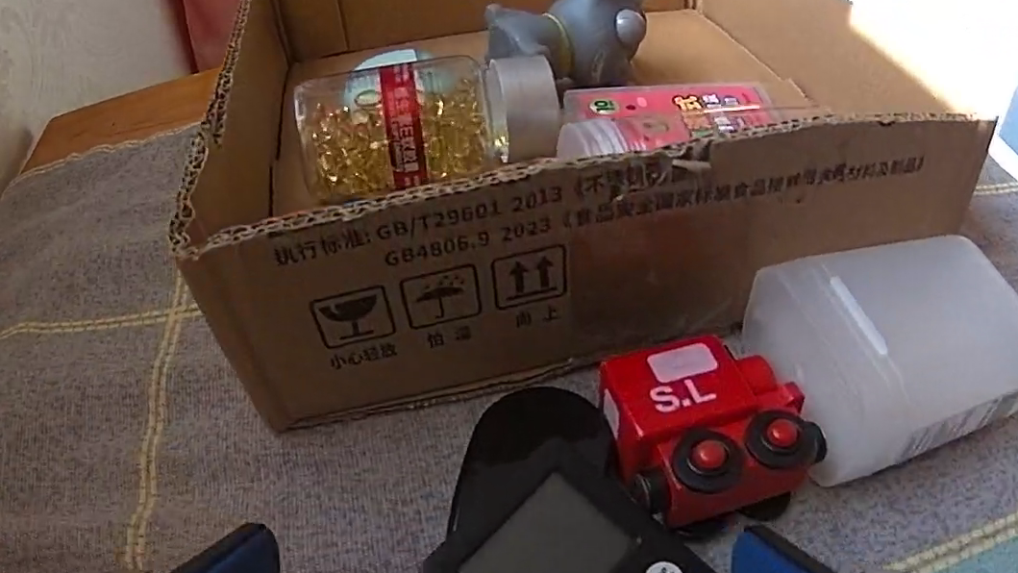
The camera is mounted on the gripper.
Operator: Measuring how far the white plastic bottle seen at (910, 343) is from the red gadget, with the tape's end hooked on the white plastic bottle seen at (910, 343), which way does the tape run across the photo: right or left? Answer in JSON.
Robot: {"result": "left"}
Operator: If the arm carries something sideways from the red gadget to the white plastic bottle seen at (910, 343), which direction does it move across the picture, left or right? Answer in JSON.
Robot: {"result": "right"}
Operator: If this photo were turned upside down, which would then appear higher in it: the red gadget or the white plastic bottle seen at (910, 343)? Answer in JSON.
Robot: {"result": "the red gadget"}
